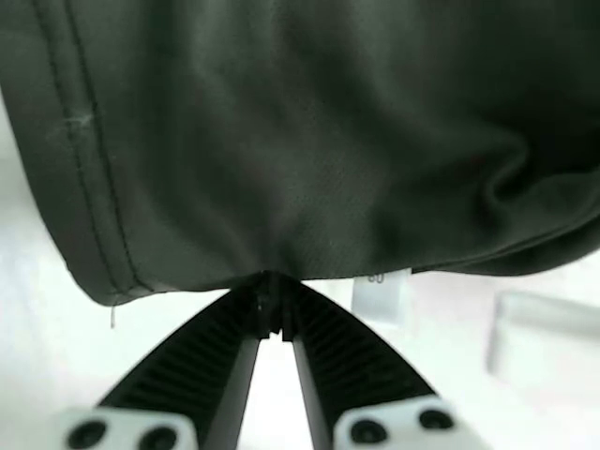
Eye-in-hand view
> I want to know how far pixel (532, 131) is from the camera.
approx. 115mm
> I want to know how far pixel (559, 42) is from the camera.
approx. 107mm
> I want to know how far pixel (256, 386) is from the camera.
approx. 164mm
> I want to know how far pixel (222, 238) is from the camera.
approx. 115mm
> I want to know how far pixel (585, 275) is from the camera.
approx. 142mm
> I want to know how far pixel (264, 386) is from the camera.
approx. 164mm
